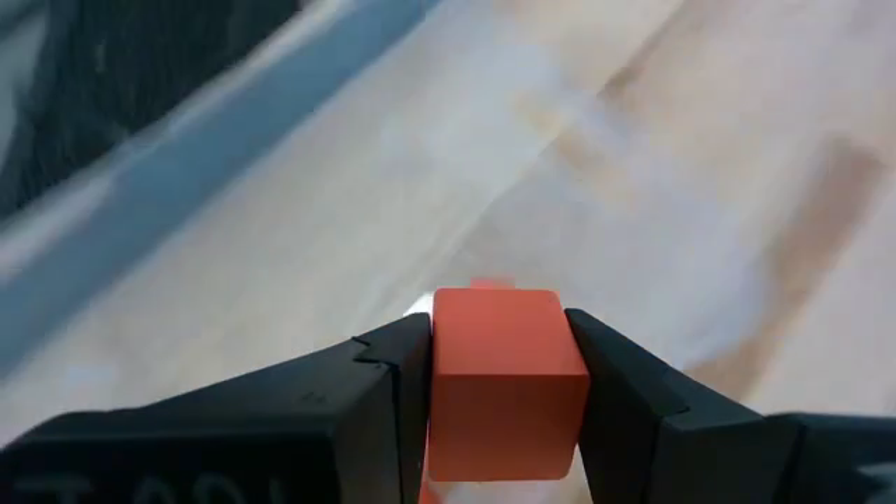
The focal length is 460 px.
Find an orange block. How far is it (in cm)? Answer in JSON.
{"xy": [504, 381], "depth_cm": 8.2}
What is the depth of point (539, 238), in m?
0.214
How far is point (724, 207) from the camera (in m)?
0.221
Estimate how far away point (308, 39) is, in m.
0.247
